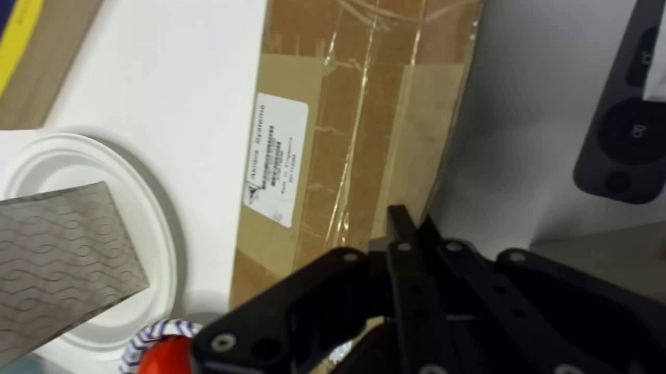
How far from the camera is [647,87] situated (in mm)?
209

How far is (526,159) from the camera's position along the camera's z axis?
0.240 meters

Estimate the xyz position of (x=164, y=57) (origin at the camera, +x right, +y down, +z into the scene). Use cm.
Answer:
(-14.1, -10.9, 31.6)

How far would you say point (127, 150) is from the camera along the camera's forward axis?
13.51 inches

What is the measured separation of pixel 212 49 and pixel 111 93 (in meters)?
0.114

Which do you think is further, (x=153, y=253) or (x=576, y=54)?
(x=153, y=253)

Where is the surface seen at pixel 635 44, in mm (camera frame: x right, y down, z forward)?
(165, -79, 210)

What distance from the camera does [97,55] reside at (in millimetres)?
338

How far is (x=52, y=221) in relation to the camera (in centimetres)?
29.6

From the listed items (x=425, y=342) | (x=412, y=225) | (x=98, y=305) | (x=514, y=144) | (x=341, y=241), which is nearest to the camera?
(x=425, y=342)

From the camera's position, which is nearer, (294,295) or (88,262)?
(294,295)

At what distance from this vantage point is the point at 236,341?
0.281 ft

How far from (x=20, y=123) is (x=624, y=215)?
18.93 inches

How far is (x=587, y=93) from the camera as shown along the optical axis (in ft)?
0.732

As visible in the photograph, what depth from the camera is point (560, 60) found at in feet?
0.736

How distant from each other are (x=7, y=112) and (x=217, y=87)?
193mm

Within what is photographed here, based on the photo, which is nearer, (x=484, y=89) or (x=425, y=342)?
(x=425, y=342)

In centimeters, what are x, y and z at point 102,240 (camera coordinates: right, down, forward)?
(-19.6, 4.3, 32.2)

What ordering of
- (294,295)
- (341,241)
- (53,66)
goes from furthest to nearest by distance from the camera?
(53,66) → (341,241) → (294,295)

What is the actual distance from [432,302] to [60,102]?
0.404 meters

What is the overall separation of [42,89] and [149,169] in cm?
11.8

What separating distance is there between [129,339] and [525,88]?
383 millimetres

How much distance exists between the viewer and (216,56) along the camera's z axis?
29.8cm
